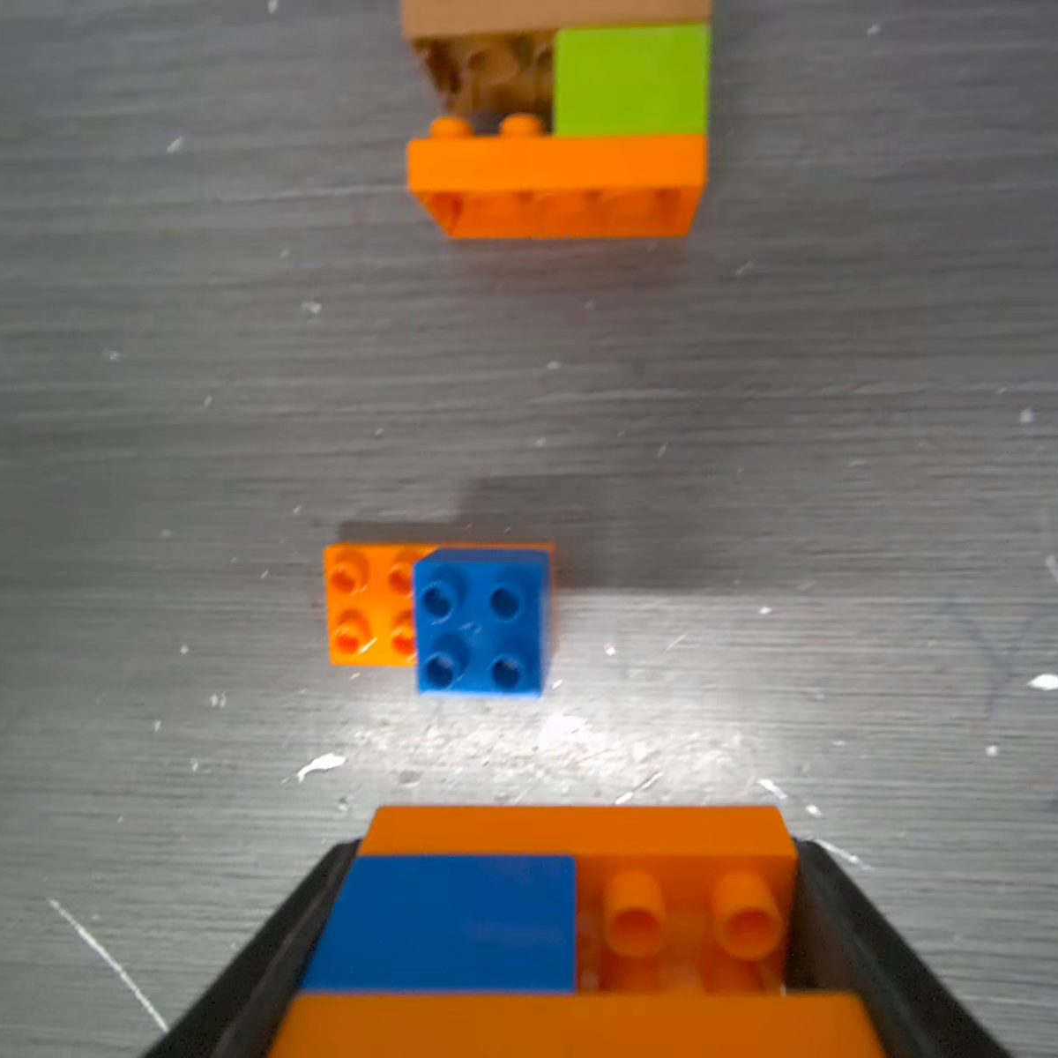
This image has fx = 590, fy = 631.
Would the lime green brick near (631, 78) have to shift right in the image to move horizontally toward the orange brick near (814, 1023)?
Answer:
yes
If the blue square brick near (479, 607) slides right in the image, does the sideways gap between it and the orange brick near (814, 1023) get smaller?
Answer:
yes
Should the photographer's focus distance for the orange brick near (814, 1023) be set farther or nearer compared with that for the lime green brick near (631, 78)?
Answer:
nearer
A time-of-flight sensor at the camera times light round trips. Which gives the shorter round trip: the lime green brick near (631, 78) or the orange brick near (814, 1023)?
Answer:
the orange brick
